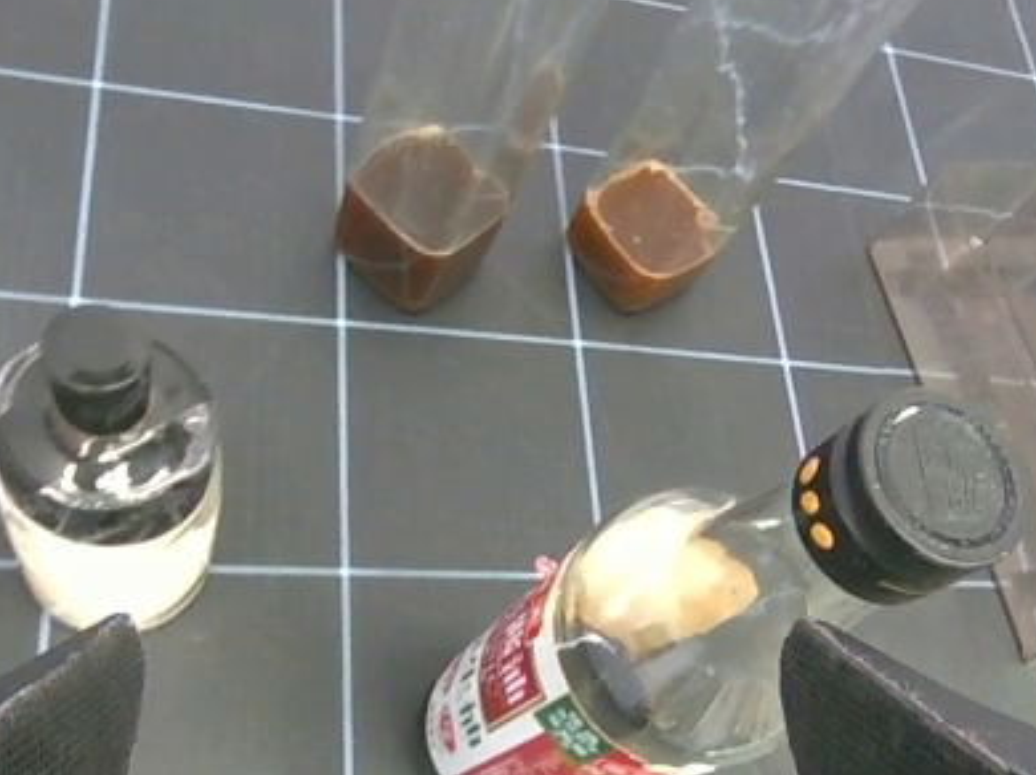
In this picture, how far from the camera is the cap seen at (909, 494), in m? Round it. 0.16 meters
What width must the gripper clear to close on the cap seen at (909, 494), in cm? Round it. 3 centimeters
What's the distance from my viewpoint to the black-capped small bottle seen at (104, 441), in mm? 262 millimeters
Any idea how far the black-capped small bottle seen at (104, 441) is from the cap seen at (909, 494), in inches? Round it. 8 inches
